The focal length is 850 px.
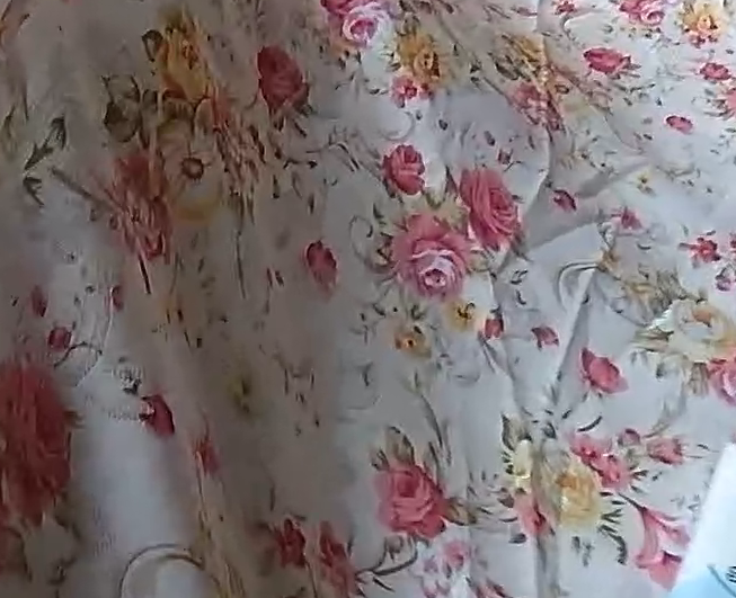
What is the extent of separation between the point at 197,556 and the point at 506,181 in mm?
167

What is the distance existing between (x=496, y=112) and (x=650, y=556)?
6.22 inches

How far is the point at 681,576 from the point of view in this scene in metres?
0.192

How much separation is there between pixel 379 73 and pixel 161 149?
103mm

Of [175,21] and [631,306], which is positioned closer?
[175,21]

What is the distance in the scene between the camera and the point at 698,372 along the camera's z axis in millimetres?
258

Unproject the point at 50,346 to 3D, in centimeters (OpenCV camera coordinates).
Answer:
(-6.4, 0.7, 16.0)

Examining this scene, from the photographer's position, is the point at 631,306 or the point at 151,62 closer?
the point at 151,62

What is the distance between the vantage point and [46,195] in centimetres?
16.4

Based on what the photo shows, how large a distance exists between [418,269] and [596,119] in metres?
0.116

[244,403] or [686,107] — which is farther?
[686,107]

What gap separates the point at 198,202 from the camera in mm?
207

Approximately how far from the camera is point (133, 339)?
169 mm

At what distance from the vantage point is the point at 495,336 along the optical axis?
0.260 metres

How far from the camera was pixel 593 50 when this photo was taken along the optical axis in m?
0.385

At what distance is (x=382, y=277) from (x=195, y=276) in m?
0.072

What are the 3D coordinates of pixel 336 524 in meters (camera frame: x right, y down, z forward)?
(-0.009, 0.059, 0.217)

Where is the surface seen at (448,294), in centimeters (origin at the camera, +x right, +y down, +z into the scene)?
(2.5, -0.1, 26.3)

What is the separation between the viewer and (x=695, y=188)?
0.316m

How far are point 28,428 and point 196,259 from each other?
0.218 ft

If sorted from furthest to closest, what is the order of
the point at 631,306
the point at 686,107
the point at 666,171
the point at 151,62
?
1. the point at 686,107
2. the point at 666,171
3. the point at 631,306
4. the point at 151,62

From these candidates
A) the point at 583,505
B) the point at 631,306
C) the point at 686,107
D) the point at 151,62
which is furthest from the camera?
the point at 686,107

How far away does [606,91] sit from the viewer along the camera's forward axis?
35.5cm
